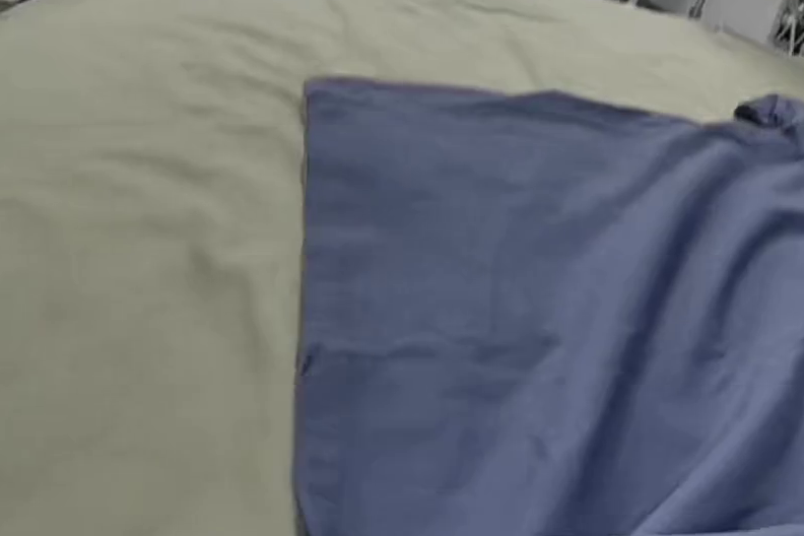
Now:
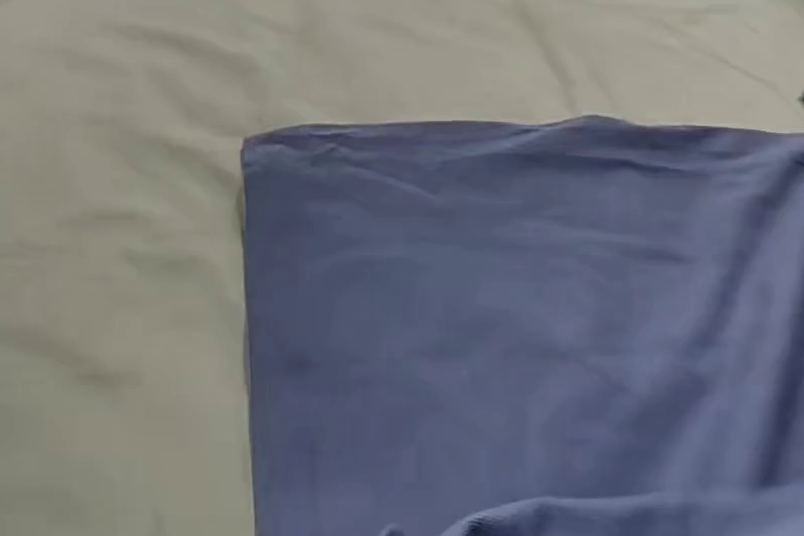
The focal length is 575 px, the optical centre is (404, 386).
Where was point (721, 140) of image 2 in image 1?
[655, 119]
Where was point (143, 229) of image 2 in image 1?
[229, 115]
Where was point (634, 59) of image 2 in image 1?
[596, 75]
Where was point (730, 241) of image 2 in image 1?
[652, 163]
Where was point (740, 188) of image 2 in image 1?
[665, 141]
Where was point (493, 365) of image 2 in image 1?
[474, 191]
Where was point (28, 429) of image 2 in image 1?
[135, 197]
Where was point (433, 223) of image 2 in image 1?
[437, 129]
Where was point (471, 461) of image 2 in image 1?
[457, 228]
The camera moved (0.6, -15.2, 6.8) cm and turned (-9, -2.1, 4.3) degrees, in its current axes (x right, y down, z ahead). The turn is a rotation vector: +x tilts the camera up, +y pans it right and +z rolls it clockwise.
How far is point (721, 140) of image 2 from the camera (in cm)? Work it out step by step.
Same point in image 1: (655, 119)
Lens distortion: too large to triangulate
Estimated depth ≈ 31.5 cm
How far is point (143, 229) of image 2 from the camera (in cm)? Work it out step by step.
Same point in image 1: (229, 115)
Lens distortion: too large to triangulate
Estimated depth ≈ 25.9 cm
